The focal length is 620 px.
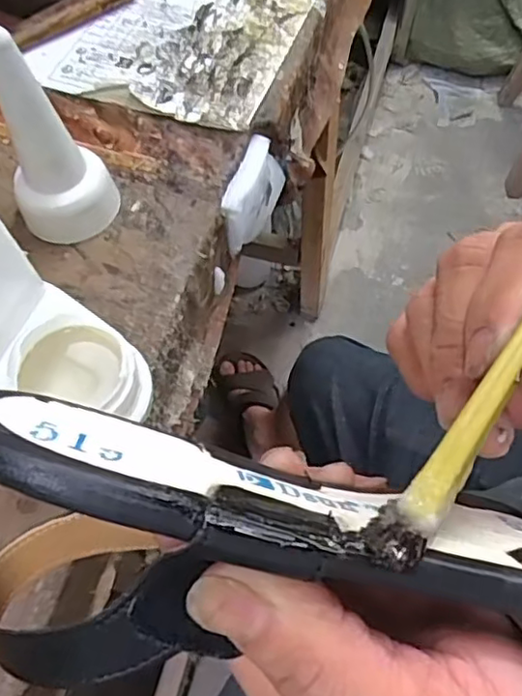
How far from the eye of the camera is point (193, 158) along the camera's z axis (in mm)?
508

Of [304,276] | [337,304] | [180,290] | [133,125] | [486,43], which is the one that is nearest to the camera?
[180,290]

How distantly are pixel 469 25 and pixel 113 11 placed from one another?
1.053m

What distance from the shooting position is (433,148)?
4.489 feet

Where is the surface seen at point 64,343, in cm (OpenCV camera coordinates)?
(-12.4, -0.4, 41.0)

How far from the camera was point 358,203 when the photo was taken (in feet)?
4.365

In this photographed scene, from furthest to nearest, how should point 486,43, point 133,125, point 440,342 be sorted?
point 486,43, point 133,125, point 440,342

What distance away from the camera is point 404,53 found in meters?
1.447

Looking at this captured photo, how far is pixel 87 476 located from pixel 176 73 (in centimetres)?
50.1

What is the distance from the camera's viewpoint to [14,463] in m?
0.121

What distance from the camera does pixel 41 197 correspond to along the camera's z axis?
450mm

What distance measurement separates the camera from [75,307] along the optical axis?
41.6cm

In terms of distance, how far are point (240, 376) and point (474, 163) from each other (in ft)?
2.361

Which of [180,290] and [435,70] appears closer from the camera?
[180,290]

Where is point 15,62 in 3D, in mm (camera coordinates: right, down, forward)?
(-144, -170, 373)

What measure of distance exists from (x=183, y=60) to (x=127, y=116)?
0.077 m

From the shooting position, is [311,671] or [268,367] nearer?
[311,671]

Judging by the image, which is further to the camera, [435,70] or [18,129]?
[435,70]

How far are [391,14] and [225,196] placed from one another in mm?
1098

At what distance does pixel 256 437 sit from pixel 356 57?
1.019 m

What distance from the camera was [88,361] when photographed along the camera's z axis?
0.408 meters

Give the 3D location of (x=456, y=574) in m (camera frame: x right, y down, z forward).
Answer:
(0.043, 0.049, 0.135)

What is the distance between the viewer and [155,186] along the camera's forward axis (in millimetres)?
497
